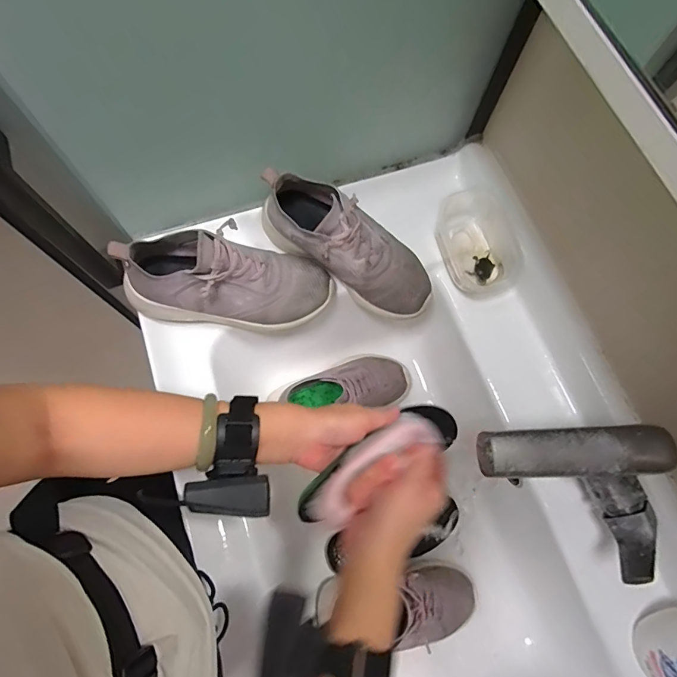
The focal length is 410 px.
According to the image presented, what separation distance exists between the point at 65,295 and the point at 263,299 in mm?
567

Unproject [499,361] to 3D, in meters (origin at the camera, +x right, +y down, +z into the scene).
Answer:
(0.213, 0.031, 0.549)

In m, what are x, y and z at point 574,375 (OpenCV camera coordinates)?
(0.287, 0.045, 0.505)

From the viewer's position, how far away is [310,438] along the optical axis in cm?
37.7

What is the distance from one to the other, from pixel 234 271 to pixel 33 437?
228 mm

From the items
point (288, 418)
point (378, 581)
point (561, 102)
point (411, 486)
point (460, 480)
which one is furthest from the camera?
point (460, 480)

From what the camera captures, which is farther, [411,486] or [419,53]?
[419,53]

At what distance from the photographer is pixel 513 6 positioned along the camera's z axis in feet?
1.31

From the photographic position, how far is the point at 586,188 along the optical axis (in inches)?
19.96

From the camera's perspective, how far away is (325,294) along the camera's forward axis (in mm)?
490

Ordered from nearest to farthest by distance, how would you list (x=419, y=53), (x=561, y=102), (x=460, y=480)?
(x=419, y=53), (x=561, y=102), (x=460, y=480)

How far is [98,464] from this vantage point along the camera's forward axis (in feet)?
1.06

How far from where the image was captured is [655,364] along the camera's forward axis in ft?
1.61

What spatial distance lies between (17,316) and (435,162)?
31.91 inches

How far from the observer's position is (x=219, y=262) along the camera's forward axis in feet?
1.38

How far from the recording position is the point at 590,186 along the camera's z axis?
0.50m

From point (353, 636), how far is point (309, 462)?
5.60 inches

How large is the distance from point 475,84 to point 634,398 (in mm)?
413

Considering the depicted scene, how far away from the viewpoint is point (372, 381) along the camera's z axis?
0.58 meters

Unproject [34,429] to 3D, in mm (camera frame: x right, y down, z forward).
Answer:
(-205, 62, 280)

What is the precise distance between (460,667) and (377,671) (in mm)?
309

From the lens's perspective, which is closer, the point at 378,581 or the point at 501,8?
the point at 378,581
